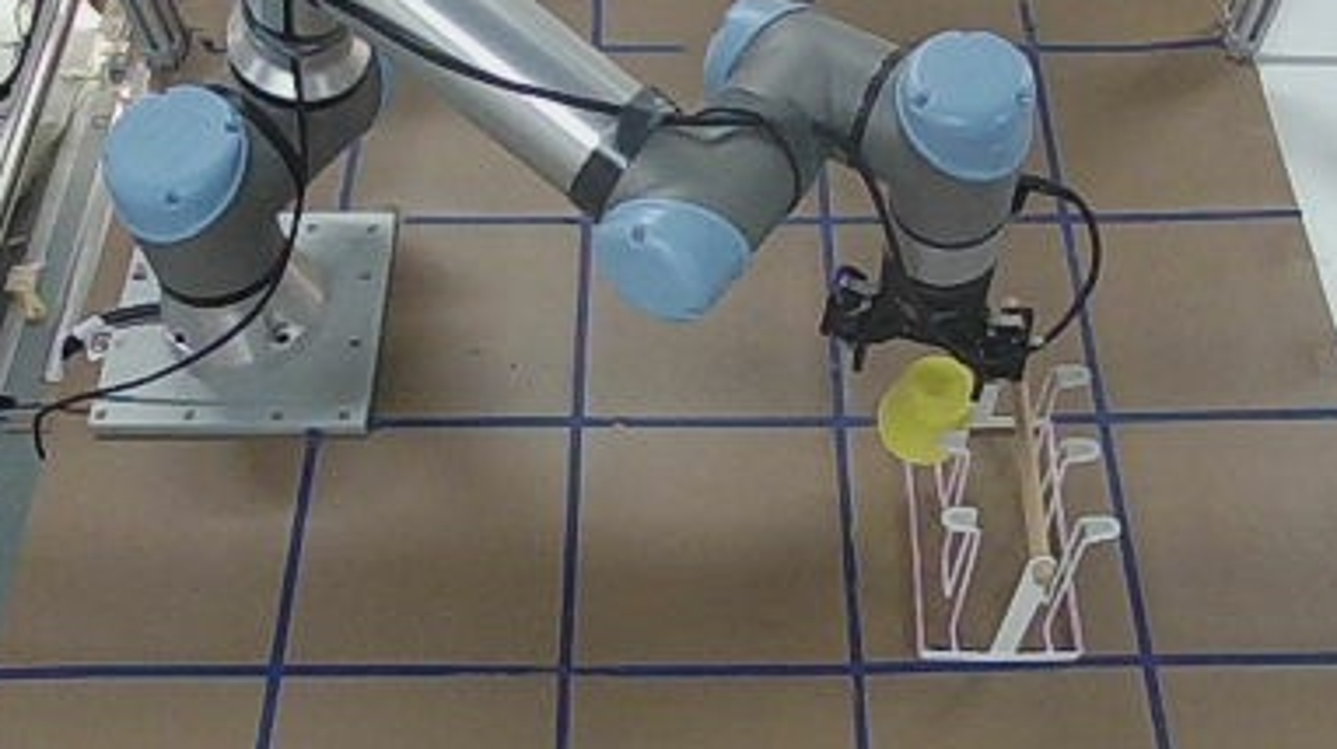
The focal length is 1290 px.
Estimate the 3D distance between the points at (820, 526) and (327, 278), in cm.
52.4
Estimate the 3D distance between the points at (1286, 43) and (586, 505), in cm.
103.1
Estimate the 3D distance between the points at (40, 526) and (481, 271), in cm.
45.9
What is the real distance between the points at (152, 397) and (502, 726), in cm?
46.1
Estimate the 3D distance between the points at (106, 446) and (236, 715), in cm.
30.1
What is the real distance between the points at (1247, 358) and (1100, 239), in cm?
18.5
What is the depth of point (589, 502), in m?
1.141
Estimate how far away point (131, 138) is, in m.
1.033
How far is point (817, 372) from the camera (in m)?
1.209
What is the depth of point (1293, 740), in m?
1.028
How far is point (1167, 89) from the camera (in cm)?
138.7
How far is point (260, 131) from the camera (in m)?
1.062
